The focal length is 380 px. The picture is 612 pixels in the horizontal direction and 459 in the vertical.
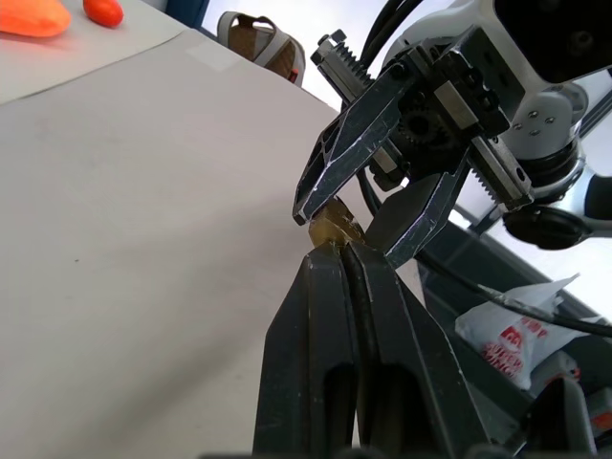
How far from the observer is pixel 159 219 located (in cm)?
26.8

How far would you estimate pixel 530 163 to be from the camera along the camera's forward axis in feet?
0.845

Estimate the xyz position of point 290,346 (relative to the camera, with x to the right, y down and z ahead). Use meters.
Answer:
(-0.003, 0.019, 0.062)

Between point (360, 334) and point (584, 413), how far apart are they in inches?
12.04

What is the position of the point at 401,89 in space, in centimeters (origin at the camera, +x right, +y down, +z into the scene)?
(3.3, -4.9, 13.1)

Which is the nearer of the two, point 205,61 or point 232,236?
point 232,236

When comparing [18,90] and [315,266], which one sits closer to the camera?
[315,266]

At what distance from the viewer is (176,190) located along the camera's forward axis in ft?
0.981

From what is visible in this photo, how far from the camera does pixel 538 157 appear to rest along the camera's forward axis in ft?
0.821

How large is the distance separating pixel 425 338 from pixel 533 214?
0.283 m

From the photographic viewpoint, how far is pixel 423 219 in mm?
124

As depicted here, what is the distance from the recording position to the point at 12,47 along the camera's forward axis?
1.112 ft

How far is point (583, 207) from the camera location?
0.923ft

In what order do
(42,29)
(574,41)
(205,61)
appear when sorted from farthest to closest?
(205,61)
(42,29)
(574,41)

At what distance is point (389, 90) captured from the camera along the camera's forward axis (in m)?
0.129

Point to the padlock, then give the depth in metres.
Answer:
(335,227), 0.103 metres

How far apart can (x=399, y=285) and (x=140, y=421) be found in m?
0.157

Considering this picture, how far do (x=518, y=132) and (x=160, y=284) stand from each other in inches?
9.56
